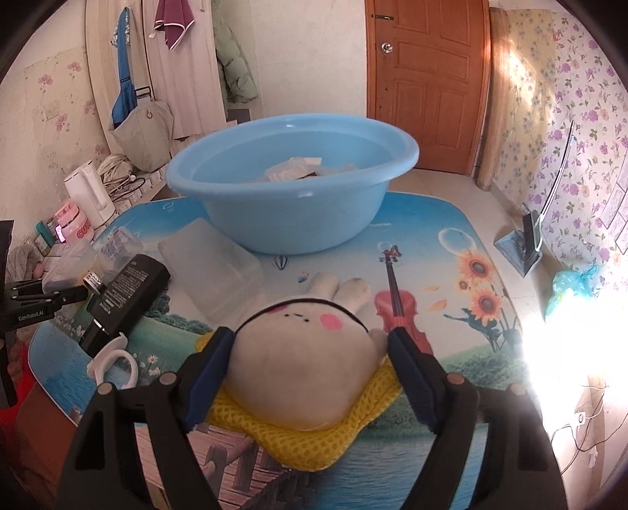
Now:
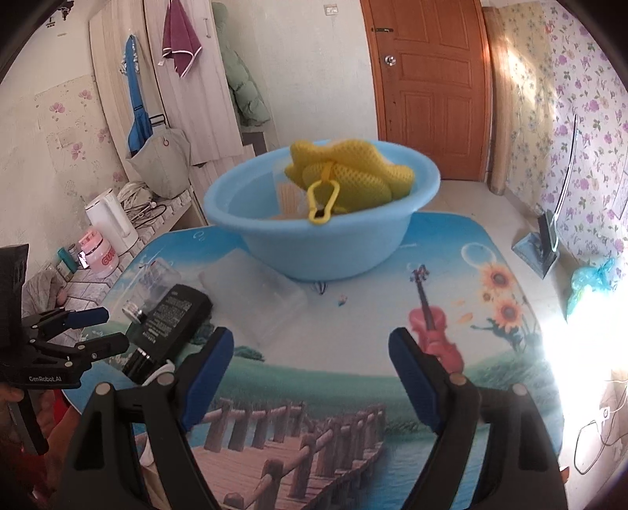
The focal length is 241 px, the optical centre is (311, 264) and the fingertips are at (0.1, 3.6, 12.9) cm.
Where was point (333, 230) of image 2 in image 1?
[296, 194]
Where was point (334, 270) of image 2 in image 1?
[297, 244]
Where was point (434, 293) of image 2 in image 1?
[405, 276]
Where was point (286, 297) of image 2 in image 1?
[242, 269]
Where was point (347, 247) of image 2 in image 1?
[311, 217]
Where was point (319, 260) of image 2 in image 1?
[281, 231]
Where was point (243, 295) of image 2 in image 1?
[197, 266]
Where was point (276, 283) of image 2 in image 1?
[233, 254]
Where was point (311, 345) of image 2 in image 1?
[264, 323]
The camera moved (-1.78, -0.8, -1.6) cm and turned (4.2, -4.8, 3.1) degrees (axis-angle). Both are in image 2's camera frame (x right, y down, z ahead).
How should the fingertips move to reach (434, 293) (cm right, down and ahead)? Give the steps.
Match in image 1: (405, 276)
Lens distortion: too large to triangulate
Depth ≈ 21.2 cm
Right of the camera ≈ 12.0 cm
Down from the camera ≈ 2.8 cm
From the fingertips = (right, down, depth) - fingertips = (12.0, 2.8, 21.2) - (0.1, 3.6, 12.9) = (11.9, -0.8, 8.3) cm
Would closing now pinch that exact spot? no
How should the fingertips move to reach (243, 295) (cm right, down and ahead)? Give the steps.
Match in image 1: (197, 266)
Lens distortion: too large to triangulate
Depth ≈ 20.7 cm
Right of the camera ≈ -6.0 cm
Down from the camera ≈ 2.8 cm
From the fingertips = (right, down, depth) - fingertips = (-6.0, 2.8, 20.7) - (0.1, 3.6, 12.9) = (-6.1, -0.8, 7.8) cm
Would closing now pinch that exact spot? no
